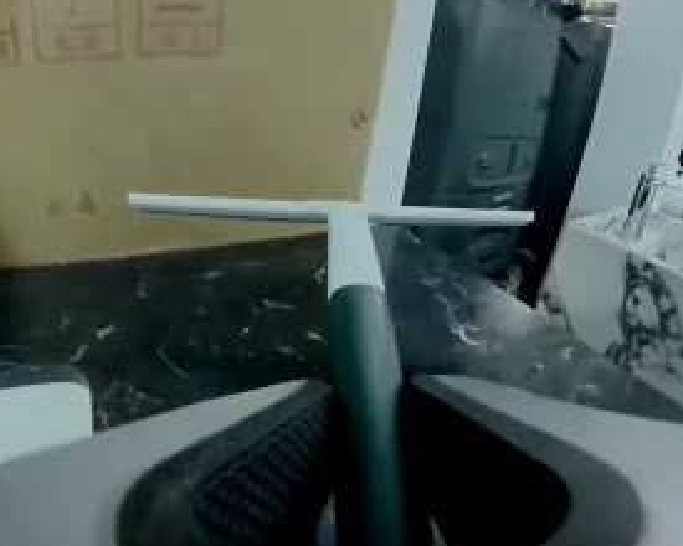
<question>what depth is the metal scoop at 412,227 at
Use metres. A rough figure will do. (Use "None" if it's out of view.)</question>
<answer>None</answer>
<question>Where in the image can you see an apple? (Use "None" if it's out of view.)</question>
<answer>None</answer>
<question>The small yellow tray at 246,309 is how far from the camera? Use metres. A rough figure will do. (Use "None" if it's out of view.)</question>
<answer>None</answer>
<question>Taking 0.2 metres as the threshold, is the handle at 368,405 beyond it from the camera? (Use "None" if it's out of view.)</question>
<answer>no</answer>
<question>Could you estimate how far point 117,157 is from the camera? Use metres. A rough figure will do.</question>
<answer>0.22 metres</answer>
